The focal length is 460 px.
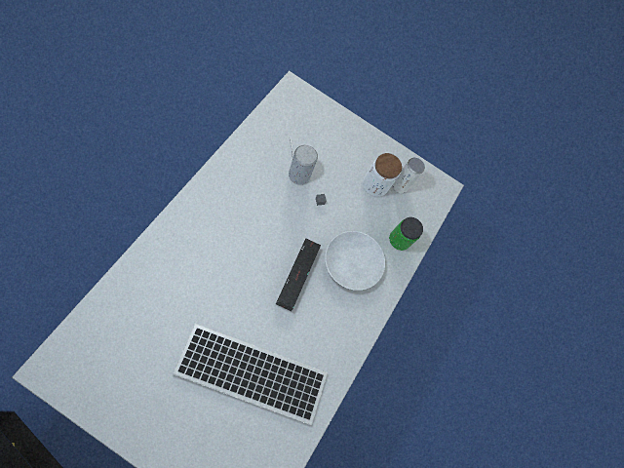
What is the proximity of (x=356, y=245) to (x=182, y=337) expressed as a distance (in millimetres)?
531

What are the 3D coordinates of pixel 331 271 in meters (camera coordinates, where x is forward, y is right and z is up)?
(1.272, 0.055, -0.103)

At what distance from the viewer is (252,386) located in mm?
1129

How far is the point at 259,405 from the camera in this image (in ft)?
3.673

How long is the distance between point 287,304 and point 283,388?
0.206 m

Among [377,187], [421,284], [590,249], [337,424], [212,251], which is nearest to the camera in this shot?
[212,251]

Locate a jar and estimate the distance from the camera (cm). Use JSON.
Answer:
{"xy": [382, 175], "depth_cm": 129.2}

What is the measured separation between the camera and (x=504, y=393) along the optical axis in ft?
6.951

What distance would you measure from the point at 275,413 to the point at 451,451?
3.935 feet

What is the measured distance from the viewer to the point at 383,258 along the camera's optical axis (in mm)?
1302

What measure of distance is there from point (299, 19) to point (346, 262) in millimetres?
1939

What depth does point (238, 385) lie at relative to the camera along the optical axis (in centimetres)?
112.6

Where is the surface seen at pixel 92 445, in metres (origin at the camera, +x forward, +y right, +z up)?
(1.749, -0.829, -0.796)

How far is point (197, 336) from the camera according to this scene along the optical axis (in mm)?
1147

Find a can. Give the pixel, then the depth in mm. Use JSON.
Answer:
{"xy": [302, 165], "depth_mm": 1262}

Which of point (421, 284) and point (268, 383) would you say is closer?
point (268, 383)

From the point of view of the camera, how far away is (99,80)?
2.313 meters

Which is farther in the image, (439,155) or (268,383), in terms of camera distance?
(439,155)

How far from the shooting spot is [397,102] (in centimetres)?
261.2

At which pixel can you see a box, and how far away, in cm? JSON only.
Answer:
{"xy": [297, 275], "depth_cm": 123.2}
